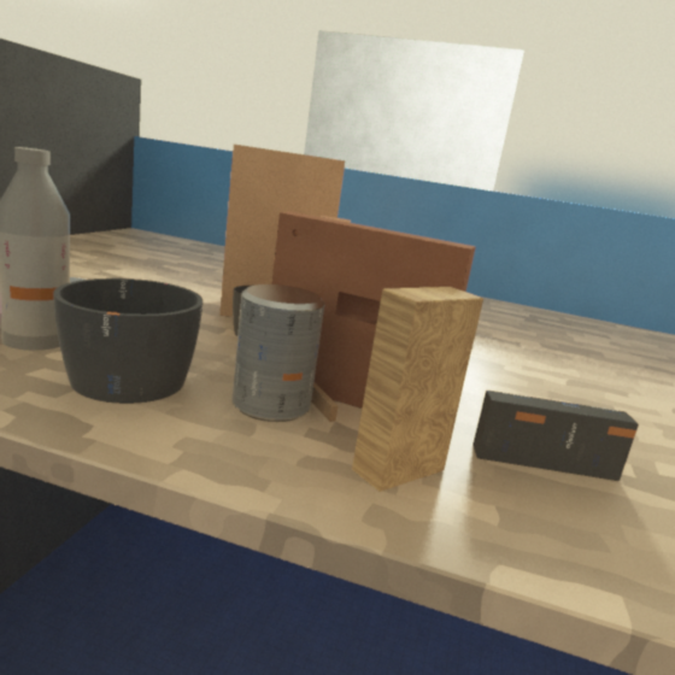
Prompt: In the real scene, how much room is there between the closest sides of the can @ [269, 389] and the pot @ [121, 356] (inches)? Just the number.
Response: 1.5

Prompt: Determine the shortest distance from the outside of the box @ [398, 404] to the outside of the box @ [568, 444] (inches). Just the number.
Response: 1.7

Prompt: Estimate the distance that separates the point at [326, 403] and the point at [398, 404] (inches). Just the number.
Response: 5.4

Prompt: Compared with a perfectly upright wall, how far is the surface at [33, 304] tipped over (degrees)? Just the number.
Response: 0

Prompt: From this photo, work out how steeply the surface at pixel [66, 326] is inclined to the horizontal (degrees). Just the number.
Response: 85

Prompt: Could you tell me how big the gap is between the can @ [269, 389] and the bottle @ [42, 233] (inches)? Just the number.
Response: 8.2

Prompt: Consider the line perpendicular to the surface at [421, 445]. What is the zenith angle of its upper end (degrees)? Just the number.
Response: 90

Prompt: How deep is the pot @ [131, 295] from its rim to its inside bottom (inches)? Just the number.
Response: 3.1

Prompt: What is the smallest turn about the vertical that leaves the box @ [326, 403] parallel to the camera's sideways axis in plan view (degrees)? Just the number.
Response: 64

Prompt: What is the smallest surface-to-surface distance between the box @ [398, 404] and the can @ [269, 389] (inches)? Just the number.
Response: 3.4

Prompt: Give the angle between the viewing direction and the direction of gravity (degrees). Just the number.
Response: 73

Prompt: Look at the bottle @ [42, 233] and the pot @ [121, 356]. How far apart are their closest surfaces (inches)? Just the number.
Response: 1.9

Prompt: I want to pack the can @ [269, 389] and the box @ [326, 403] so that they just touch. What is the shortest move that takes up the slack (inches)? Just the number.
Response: 0.2

